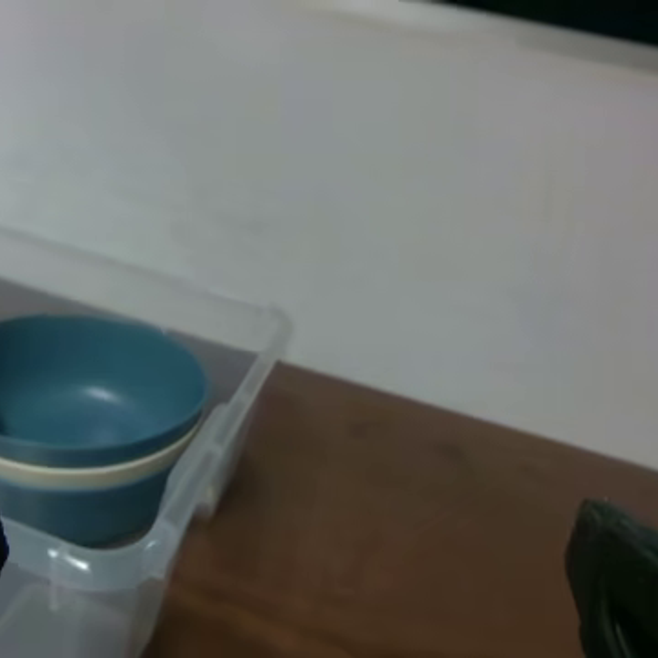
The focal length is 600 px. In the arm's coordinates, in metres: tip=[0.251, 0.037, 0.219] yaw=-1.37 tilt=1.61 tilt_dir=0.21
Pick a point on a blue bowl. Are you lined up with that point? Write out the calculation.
Blue bowl: pixel (66, 386)
Going straight down, the gripper lands: below the picture
Error right in the picture ~ -0.135 m
Error up in the picture ~ 0.313 m
Picture right, in the arm's axes = (cos(yaw), sin(yaw)) = (cos(-1.37), sin(-1.37)) = (0.199, -0.980)
Picture up, in the arm's axes = (-sin(yaw), cos(yaw)) = (0.980, 0.199)
Move = error right * picture right + error up * picture up = -0.135 * (0.199, -0.980) + 0.313 * (0.980, 0.199) = (0.280, 0.195) m
Target = tip + move = (0.251, 0.037) + (0.280, 0.195) = (0.531, 0.232) m
Length of the move = sqrt(0.280**2 + 0.195**2) = 0.341 m
Lined up (within 0.02 m)? 0.341 >= 0.02, so no
